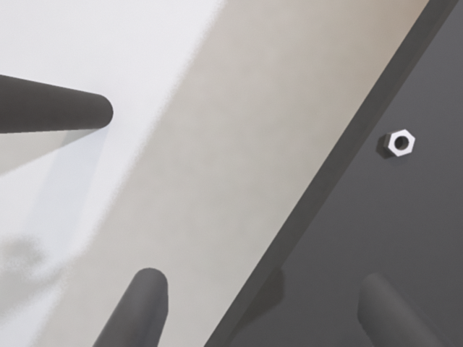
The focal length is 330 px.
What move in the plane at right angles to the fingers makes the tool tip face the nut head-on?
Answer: right 0.062 m; up 0.044 m
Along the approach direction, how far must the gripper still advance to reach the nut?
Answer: 0.043 m
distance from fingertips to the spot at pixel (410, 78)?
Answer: 0.106 m
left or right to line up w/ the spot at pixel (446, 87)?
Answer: right
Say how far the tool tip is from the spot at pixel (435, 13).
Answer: 0.138 m
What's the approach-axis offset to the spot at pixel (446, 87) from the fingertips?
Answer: 0.047 m
